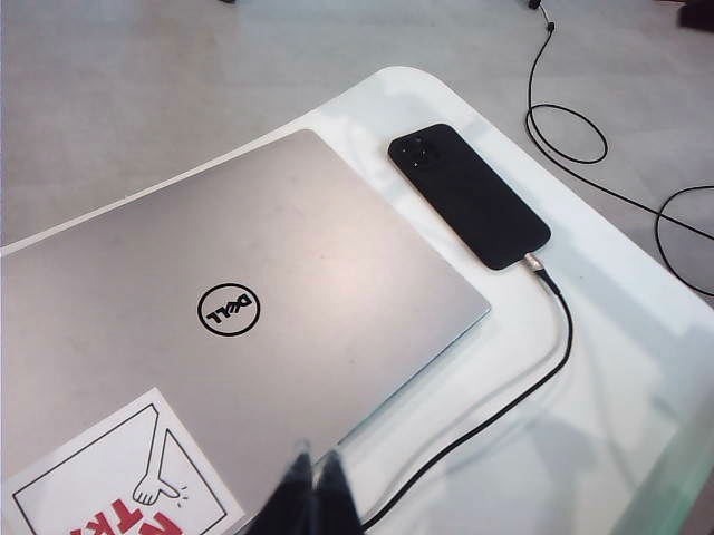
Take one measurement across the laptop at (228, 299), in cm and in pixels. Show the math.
True size ≈ 28.2 cm
Opposite edges: (58, 446), (364, 183)
Size in the image = √((364 − 58)² + (446 − 183)²) = 403 px
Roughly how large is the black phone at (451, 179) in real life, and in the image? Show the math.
True size ≈ 16.1 cm
Opposite edges: (408, 134), (524, 254)
Size in the image = √((524 − 408)² + (254 − 134)²) = 167 px
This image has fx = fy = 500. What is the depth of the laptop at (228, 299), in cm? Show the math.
Distance = focal length × true size ÷ size in the image = 500 × 28.2 ÷ 403 = 35.0 cm
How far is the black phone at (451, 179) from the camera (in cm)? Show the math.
Distance = focal length × true size ÷ size in the image = 500 × 16.1 ÷ 167 = 48.2 cm
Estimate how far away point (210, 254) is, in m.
0.359
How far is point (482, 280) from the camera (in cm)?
42.7
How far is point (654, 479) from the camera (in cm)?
36.0
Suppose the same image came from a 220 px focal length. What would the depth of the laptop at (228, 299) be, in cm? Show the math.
Distance = focal length × true size ÷ size in the image = 220 × 28.2 ÷ 403 = 15.4 cm
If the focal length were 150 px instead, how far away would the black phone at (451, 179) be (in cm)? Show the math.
Distance = focal length × true size ÷ size in the image = 150 × 16.1 ÷ 167 = 14.5 cm
